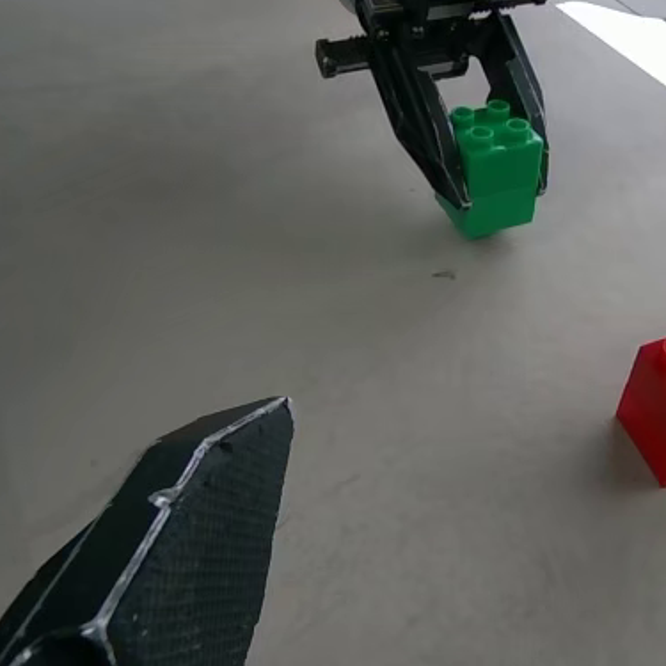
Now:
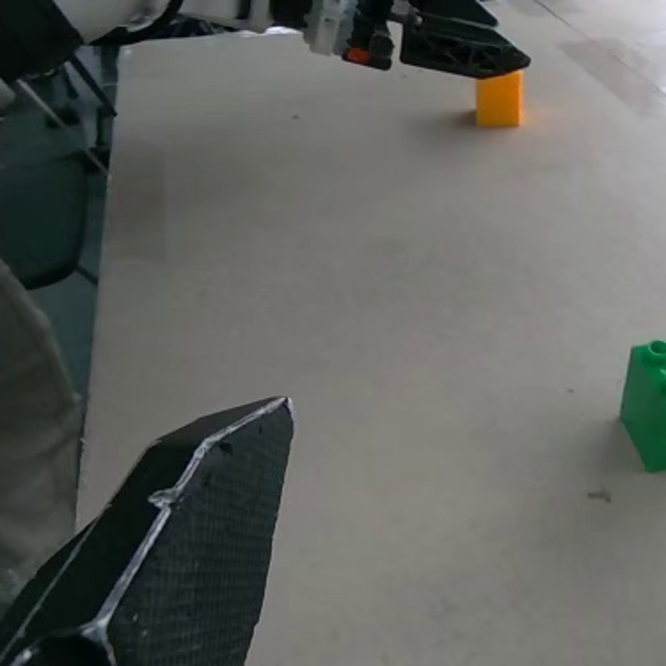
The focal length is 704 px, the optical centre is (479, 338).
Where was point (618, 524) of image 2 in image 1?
[464, 300]
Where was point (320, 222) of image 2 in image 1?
[133, 53]
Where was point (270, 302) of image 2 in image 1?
[88, 135]
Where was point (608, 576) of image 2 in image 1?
[457, 343]
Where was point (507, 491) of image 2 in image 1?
[357, 283]
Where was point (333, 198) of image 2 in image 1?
[143, 27]
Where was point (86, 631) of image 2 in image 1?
on the gripper
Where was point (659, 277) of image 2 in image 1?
hidden
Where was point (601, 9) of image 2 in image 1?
out of view
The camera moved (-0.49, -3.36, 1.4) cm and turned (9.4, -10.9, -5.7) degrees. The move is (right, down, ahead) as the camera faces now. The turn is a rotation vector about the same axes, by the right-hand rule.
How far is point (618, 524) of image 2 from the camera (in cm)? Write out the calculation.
Match in image 1: (464, 300)
Lens distortion: small
Corrected for the turn = (464, 300) rotated by (-9.4, 10.9, 5.7) degrees = (598, 422)
Parallax in y = 422 - 524 = -102 px
Pixels from centre = 422 - 338 = 84 px
Depth = (focal length * move down - pixels from centre * move ahead) / parallax = (704 * (-3.36) - 84 * 1.4) / (-102) = (-2365.44 - 117.6) / (-102) = -2483.04 / (-102) = 24.3 cm
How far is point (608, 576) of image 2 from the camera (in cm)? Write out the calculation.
Match in image 1: (457, 343)
Lens distortion: small
Corrected for the turn = (457, 343) rotated by (-9.4, 10.9, 5.7) degrees = (586, 465)
Parallax in y = 465 - 576 = -111 px
Pixels from centre = 465 - 338 = 127 px
Depth = (focal length * move down - pixels from centre * move ahead) / parallax = (704 * (-3.36) - 127 * 1.4) / (-111) = (-2365.44 - 177.8) / (-111) = -2543.24 / (-111) = 22.9 cm
